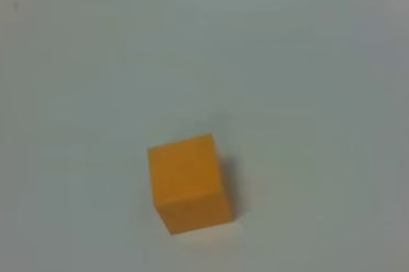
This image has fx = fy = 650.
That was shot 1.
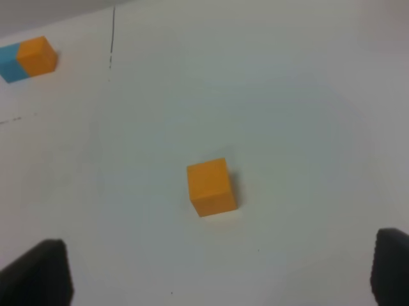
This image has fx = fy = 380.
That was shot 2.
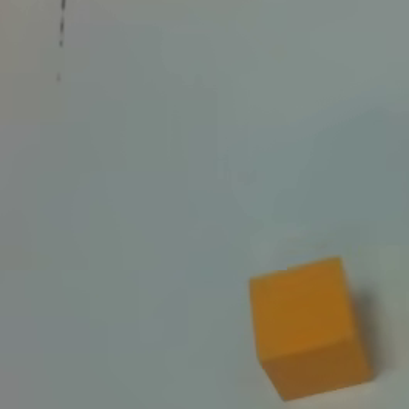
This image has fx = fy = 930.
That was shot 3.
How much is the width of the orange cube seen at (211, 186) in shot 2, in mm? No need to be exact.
36 millimetres
